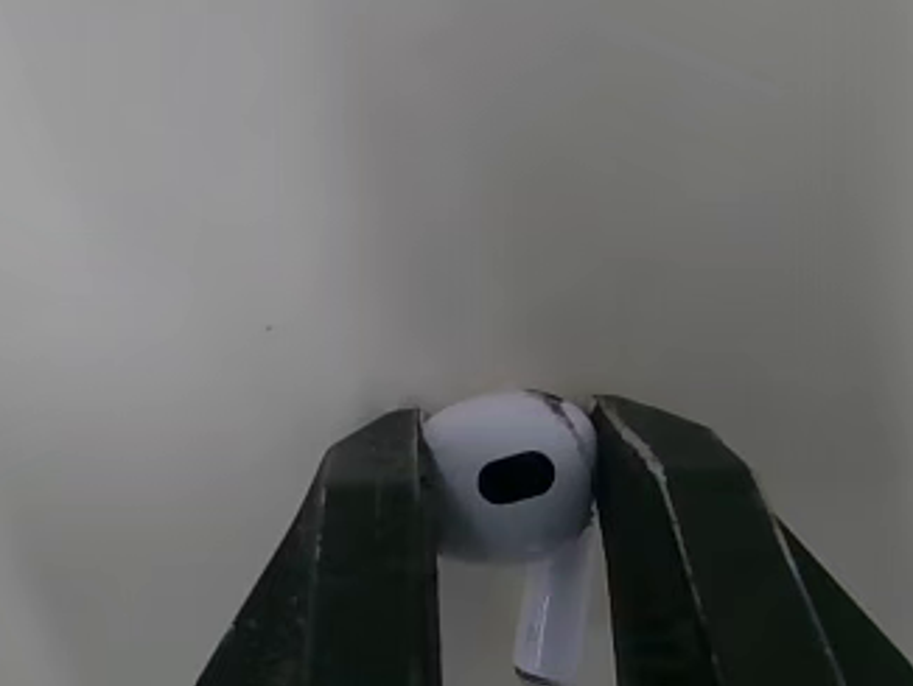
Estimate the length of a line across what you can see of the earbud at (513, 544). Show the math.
Physical size ~ 1.2 cm
Opposite edges: (452, 556), (587, 530)
Size in the image = sqrt((587 - 452)**2 + (556 - 530)**2) = 137 px
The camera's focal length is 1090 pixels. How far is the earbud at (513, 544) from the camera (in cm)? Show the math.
Depth = focal length * physical size / size in the image = 1090 * 1.2 / 137 = 9.5 cm
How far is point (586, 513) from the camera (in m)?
0.096
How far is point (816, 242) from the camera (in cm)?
9.7
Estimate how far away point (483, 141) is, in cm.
9.2
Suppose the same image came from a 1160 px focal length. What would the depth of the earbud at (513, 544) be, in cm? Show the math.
Depth = focal length * physical size / size in the image = 1160 * 1.2 / 137 = 10.2 cm
